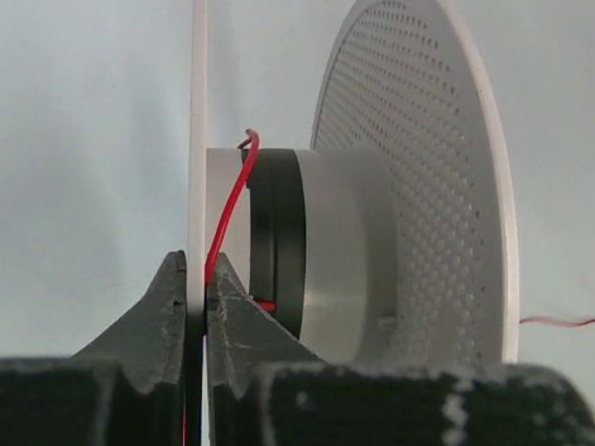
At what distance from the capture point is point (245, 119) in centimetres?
47.7

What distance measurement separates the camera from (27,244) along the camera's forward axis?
0.413m

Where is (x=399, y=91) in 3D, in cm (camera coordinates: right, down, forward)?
(3.0, -4.0, 17.2)

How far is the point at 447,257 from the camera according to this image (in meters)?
0.147

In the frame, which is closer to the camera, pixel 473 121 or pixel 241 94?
pixel 473 121

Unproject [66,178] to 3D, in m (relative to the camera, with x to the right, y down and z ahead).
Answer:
(-0.195, -0.037, 0.434)

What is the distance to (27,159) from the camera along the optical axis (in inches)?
17.02

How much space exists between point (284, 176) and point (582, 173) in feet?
1.362

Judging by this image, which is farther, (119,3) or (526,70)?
(526,70)

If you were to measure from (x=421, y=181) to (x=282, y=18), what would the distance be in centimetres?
40.0

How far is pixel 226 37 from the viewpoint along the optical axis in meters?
0.497

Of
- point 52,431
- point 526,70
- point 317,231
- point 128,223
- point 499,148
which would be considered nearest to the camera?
point 52,431

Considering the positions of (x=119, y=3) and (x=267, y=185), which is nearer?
(x=267, y=185)

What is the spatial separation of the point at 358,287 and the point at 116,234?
0.301 meters

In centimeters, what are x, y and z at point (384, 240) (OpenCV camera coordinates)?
(2.6, 0.5, 17.7)

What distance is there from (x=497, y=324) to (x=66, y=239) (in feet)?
1.225

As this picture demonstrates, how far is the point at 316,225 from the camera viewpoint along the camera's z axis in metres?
0.178

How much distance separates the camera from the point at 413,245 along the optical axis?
164mm

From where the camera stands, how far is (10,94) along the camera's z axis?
0.446 m

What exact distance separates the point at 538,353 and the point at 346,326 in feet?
1.108

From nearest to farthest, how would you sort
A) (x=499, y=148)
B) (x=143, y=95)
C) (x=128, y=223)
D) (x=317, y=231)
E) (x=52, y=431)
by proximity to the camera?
(x=52, y=431), (x=499, y=148), (x=317, y=231), (x=128, y=223), (x=143, y=95)

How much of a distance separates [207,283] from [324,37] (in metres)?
0.442

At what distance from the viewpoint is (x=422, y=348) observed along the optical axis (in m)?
0.158
